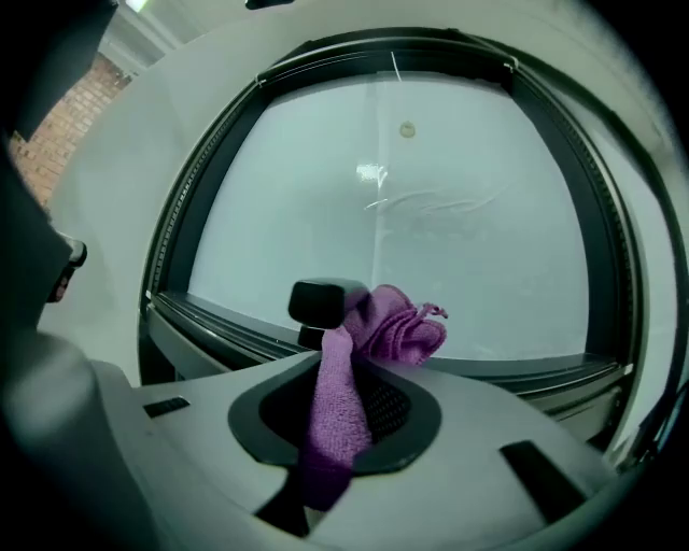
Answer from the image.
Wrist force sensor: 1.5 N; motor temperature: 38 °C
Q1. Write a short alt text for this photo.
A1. A robot gripper holds a purple cloth in front of a white surface with a dark frame.

Q2. Quick one: depth of pixel (295, 193) (cm)?
A2. 25 cm

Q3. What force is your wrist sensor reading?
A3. My wrist force sensor reads 1.5 N.

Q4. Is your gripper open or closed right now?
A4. Closed on a cloth

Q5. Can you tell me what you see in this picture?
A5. I see a purple cloth held at my gripper, facing a pale, shiny panel with a black frame, with a patch of brick-patterned surface off to the upper left.

Q6. Quick sanity check: the cloth seen at (393, 322) more than 5 cm out from the camera?
A6. yep

Q7. distance camera pixel (449, 144)
Give it in cm.
A7. 20 cm

